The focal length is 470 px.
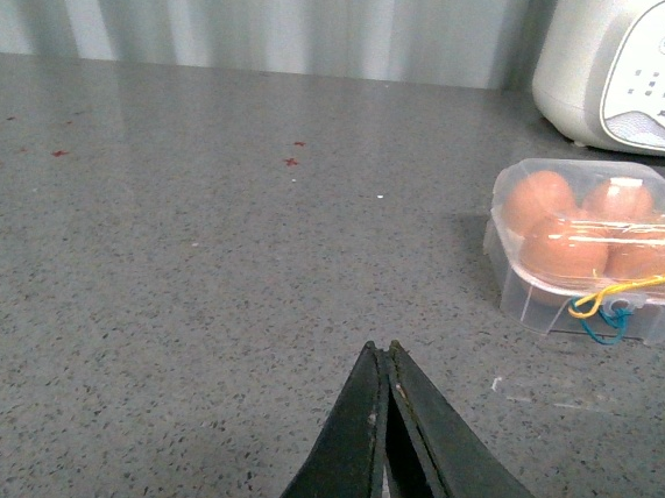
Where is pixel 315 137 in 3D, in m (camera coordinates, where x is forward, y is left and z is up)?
(0.486, 0.018, 0.115)

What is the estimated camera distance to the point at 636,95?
43.0 cm

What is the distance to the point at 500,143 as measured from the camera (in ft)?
1.64

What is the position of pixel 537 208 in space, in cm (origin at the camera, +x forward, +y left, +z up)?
(24.7, -10.9, 2.1)

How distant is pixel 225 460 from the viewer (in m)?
0.18

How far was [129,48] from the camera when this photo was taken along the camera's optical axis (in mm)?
718

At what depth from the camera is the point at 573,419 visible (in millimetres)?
206

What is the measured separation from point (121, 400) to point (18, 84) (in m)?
0.58

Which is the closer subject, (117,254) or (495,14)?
(117,254)

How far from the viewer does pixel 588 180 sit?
11.06 inches

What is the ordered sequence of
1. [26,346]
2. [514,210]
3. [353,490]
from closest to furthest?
[353,490], [26,346], [514,210]

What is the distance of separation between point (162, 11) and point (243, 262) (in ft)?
1.85

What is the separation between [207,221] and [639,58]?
40.2cm

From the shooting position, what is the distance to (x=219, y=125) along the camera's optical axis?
1.646 ft

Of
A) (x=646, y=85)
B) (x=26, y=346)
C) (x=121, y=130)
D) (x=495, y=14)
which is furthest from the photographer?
(x=495, y=14)

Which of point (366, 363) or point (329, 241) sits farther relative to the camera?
point (329, 241)

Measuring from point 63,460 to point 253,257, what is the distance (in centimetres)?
15.2

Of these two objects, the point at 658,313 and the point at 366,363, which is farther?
the point at 658,313

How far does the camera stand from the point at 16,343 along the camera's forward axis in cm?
22.6

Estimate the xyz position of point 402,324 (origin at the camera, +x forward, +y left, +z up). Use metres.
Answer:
(0.252, -0.038, -0.041)

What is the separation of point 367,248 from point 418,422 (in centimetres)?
24.2

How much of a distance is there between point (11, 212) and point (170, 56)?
1.562 feet

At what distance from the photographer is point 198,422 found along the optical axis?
19.4 centimetres
